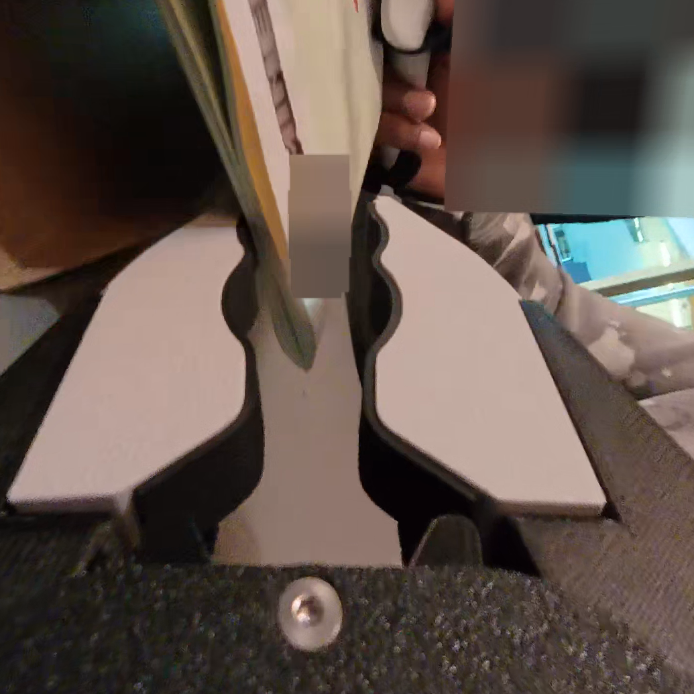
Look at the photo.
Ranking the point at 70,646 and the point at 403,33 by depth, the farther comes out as the point at 403,33.
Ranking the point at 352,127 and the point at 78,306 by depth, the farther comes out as the point at 352,127.
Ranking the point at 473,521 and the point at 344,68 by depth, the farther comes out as the point at 344,68.
